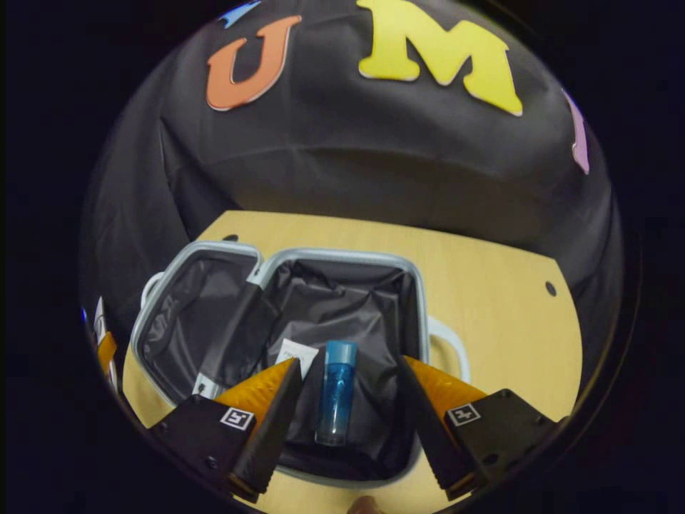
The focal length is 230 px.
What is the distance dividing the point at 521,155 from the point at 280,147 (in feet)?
1.964

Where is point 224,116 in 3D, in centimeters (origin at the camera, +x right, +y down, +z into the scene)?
(-36.5, -48.6, 48.4)

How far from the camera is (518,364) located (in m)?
0.244

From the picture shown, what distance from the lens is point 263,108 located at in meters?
0.451

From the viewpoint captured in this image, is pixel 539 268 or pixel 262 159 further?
pixel 262 159

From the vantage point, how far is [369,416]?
0.210 m

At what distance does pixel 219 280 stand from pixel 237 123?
51.3cm

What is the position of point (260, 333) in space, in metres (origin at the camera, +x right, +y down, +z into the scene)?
(-0.117, 0.123, 0.288)

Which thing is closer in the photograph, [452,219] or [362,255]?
[362,255]

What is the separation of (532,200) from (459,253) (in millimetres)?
255

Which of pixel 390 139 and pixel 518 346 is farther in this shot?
pixel 390 139

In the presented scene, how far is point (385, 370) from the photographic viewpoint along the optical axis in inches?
10.22

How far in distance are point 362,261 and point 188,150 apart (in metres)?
0.794

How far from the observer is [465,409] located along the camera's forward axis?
6.5 centimetres

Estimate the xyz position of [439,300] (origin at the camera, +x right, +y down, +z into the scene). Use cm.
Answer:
(17.5, 8.8, 37.3)

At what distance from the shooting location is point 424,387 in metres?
0.102

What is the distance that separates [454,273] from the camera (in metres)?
0.422

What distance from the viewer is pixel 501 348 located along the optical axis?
27.5 centimetres

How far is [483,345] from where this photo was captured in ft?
0.947

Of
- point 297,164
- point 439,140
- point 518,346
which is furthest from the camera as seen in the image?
point 297,164

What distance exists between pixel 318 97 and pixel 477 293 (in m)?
0.602

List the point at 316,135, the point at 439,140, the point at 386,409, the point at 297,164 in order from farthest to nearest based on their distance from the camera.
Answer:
1. the point at 297,164
2. the point at 316,135
3. the point at 439,140
4. the point at 386,409

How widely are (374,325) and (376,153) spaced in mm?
410
